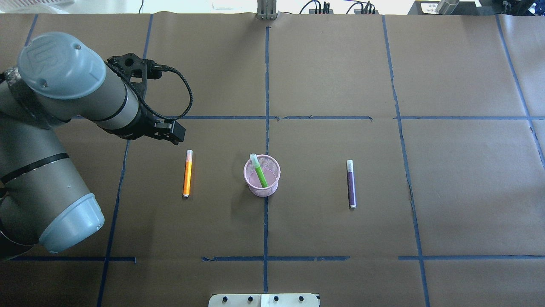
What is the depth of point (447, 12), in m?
1.069
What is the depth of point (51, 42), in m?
0.332
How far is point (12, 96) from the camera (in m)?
0.339
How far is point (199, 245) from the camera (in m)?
0.766
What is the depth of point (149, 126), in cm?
52.4
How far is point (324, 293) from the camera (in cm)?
72.9
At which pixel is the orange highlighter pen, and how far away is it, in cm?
(186, 190), 80.9 cm
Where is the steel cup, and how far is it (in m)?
(444, 7), 1.075 m
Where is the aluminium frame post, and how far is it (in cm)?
(266, 9), 99.3 cm
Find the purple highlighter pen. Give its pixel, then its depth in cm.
(350, 165), 84.0 cm
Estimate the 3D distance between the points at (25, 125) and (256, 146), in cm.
56.6
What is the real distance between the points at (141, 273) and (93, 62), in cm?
57.1
